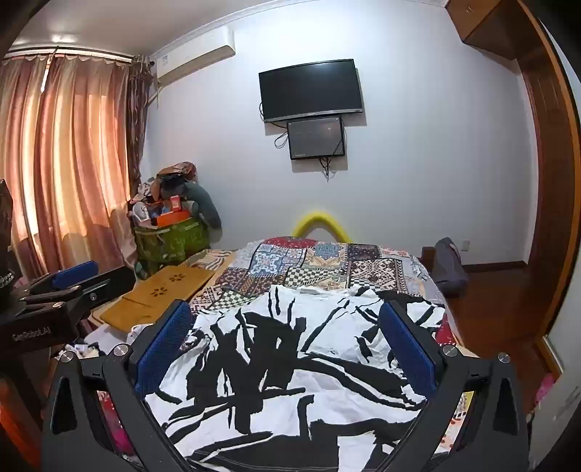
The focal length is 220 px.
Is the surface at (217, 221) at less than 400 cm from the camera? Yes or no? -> Yes
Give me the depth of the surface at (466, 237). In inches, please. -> 56.3 in
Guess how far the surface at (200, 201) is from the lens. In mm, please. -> 1781 mm
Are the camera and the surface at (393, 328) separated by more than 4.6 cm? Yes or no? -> Yes
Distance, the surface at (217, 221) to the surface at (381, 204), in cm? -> 137.0 cm
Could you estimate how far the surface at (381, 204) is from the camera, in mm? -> 1564 mm
